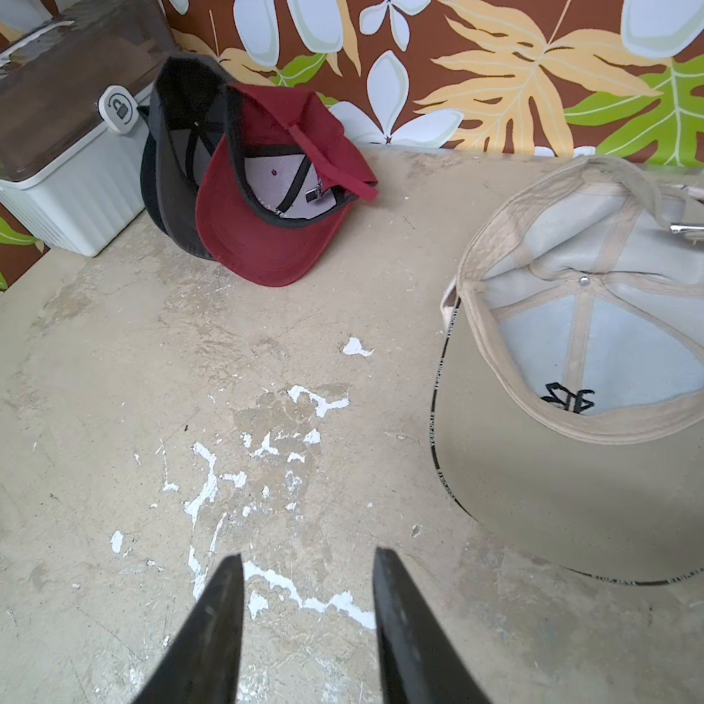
lateral delta fingertips to the metal buckle near <687, 228> -> right 26.5cm
How far away does the metal buckle near <687, 228> sit from the point where this was shot? -> around 27.5cm
